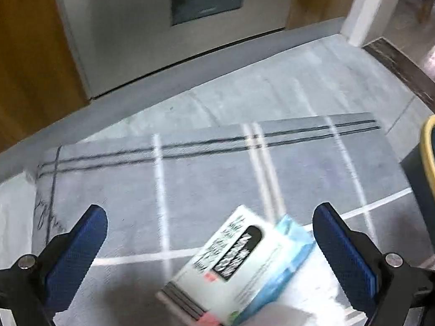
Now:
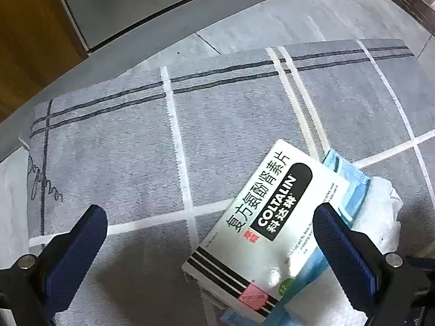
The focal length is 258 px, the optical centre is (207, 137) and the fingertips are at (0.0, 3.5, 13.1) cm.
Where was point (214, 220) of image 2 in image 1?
[184, 262]
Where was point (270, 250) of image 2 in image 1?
[223, 289]
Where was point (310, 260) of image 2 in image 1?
[256, 298]
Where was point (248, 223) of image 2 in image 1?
[209, 268]
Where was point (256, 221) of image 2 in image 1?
[215, 266]
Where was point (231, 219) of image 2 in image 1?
[196, 263]
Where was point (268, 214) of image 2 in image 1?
[225, 262]
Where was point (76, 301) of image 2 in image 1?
[71, 309]
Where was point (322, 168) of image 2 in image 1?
[273, 230]
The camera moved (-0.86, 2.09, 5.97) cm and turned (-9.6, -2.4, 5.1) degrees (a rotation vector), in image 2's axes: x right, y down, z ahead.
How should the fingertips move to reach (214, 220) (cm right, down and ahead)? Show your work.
Match in image 1: (184, 262)
Lens distortion: too large to triangulate
Depth by eye ≈ 19.3 cm
Right of the camera ≈ 0.6 cm
Down from the camera ≈ 6.4 cm
Offset = (right, down, depth) - fingertips = (0.6, 6.4, 19.3) - (0.0, 3.5, 13.1) = (0.6, 2.9, 6.2) cm
Is that point where the fingertips would close? no
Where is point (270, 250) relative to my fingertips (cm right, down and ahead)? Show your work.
Match in image 1: (223, 289)
Lens distortion: significant, but it mostly cancels in the depth
With the camera's turn undone = (223, 289) rotated by (9.6, 2.4, -5.1) degrees = (243, 234)
Disparity in x = 243 - 270 = -27 px
Pixels from centre = 243 - 207 = 36 px
Depth = (focal length × move right - pixels from centre × move ahead) / disparity = (258 × (-0.86) - 36 × 5.97) / (-27) = (-221.88 - 214.92) / (-27) = -436.8 / (-27) = 16.2 cm
Right of the camera ≈ 4.4 cm
Down from the camera ≈ 7.8 cm
Offset = (right, down, depth) - fingertips = (4.4, 7.8, 16.2) - (0.0, 3.5, 13.1) = (4.4, 4.3, 3.1) cm
Is that point where the fingertips would close? no
